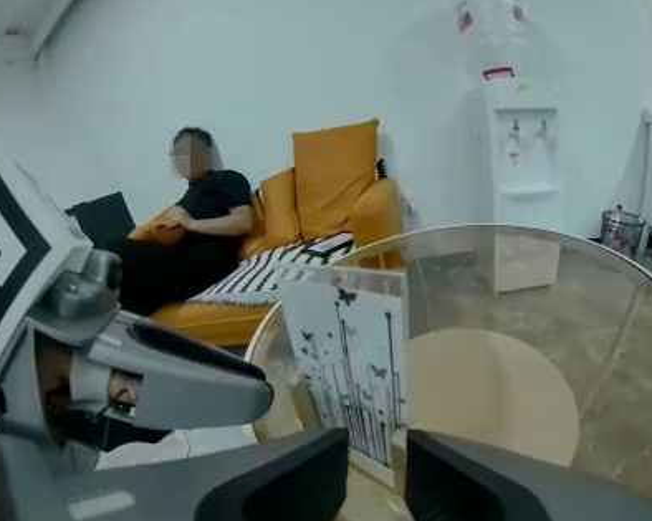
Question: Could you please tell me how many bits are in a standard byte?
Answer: Eight bits

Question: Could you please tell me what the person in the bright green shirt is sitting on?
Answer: The shirt is black; they're on a sofa.

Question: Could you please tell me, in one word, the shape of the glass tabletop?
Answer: Round

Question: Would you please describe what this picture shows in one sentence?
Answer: A robot's gripper is at a glass table by a clear holder with a butterfly-and-plant design, while a person sits on a sofa in the background near a water dispenser.

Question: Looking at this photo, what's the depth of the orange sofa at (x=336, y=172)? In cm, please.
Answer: Measured from the camera, the orange sofa at (x=336, y=172) is 101.8 cm away.

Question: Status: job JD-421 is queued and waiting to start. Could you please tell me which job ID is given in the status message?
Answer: JD-421

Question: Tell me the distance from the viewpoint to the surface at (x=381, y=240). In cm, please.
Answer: The z-distance from the camera to the surface at (x=381, y=240) is 58.5 cm.

